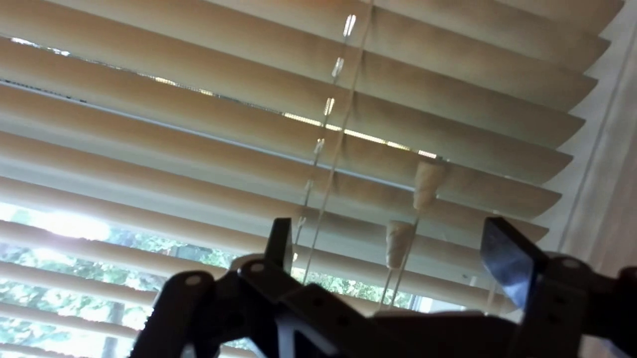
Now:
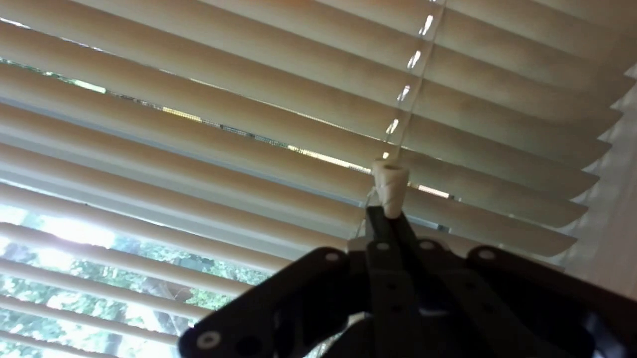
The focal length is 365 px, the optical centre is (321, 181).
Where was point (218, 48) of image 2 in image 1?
out of view
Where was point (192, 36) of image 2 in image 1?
out of view
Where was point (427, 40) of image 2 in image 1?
out of view
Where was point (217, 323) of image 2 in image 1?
on the gripper
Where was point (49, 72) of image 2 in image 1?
out of view
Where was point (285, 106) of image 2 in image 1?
[233, 50]
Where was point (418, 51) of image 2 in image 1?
out of view
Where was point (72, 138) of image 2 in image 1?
out of view
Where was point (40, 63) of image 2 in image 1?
out of view
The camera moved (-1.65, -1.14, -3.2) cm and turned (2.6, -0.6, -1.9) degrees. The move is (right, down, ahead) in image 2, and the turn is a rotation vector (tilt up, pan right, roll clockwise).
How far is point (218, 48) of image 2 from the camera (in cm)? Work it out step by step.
Match in image 1: out of view, so can't triangulate
Depth by eye ≈ 19.1 cm
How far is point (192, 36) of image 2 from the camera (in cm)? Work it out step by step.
Match in image 1: out of view, so can't triangulate
Depth by eye ≈ 18.9 cm
